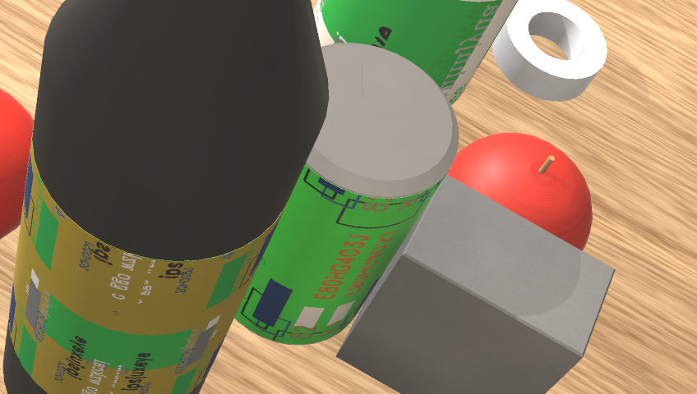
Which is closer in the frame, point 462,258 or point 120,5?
point 120,5

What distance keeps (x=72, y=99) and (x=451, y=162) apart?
0.523 feet

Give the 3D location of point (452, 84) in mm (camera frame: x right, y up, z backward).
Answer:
(49, 53, -555)

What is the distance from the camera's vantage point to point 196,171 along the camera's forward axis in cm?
29.1

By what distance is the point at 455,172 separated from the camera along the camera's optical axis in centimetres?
50.4

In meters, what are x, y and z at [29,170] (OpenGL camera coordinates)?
(-0.091, 0.008, -0.340)

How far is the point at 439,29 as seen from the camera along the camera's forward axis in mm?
515

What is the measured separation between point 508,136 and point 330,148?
137 millimetres

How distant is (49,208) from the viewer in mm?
327

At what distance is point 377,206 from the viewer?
0.40m

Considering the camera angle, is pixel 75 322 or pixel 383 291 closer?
pixel 75 322

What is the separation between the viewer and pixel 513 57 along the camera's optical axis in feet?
1.97

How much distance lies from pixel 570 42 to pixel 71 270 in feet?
1.19

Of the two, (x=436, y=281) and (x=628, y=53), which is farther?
(x=628, y=53)

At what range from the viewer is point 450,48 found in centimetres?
52.7

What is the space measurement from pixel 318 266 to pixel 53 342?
0.335ft

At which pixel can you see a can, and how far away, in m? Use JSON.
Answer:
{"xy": [353, 195], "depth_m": 0.396}

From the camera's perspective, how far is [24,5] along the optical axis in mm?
546
